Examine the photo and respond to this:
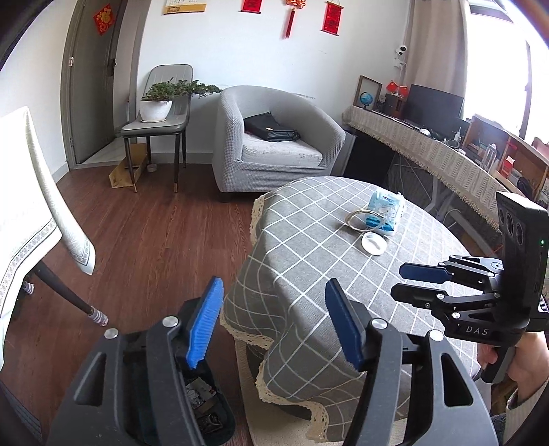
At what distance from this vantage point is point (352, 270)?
0.816 ft

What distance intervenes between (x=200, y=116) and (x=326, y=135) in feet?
3.059

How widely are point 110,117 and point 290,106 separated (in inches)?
85.43

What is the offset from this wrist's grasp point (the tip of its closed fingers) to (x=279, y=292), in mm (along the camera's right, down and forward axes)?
(7, 33, 80)

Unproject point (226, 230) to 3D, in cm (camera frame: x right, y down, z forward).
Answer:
(-23.1, 1.5, 105.1)

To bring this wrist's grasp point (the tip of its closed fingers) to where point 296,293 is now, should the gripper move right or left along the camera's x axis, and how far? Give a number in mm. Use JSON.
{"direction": "right", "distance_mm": 25}

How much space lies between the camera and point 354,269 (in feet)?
0.821

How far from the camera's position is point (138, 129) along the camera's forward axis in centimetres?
93.0

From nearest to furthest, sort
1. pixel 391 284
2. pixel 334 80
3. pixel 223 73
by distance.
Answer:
pixel 391 284, pixel 223 73, pixel 334 80

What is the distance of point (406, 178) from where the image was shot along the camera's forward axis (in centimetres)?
146.4

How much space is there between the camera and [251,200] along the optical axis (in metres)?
1.292

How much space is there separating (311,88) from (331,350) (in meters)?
1.738

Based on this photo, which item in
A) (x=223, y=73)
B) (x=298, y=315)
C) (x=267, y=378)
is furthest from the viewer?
(x=223, y=73)

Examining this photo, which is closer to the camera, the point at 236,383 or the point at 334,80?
the point at 236,383

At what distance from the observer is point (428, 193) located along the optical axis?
1.236 meters

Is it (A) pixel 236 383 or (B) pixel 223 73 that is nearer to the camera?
(A) pixel 236 383

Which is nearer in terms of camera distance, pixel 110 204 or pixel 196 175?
pixel 110 204

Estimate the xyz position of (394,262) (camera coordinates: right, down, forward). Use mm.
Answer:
(182, 53, 274)

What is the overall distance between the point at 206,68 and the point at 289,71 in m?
0.624

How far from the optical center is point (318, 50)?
1.173 metres

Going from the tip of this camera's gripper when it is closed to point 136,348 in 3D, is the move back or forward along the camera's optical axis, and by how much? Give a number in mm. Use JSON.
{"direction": "back", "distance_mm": 71}

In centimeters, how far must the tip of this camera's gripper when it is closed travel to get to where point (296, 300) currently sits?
8.4

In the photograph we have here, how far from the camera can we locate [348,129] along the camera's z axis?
5.152 ft

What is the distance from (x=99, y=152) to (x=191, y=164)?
49.11 inches

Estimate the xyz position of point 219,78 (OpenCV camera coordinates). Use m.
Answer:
(-0.390, -1.082, 1.223)

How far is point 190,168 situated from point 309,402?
5.348 ft

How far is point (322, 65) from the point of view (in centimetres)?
126.3
